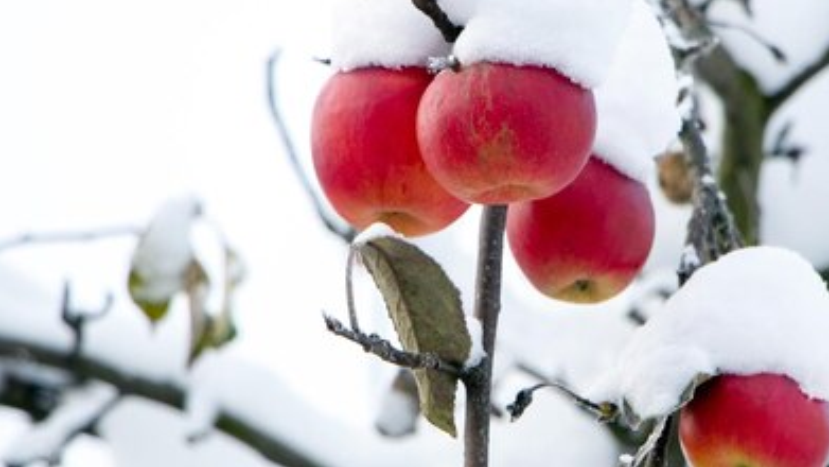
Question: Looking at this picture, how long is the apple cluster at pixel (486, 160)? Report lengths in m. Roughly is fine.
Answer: 0.15 m

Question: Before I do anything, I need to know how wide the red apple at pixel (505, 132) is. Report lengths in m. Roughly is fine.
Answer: 0.07 m

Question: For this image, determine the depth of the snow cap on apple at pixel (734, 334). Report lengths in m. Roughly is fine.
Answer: 0.83 m

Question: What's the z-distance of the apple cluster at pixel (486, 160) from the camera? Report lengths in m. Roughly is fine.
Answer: 0.72 m

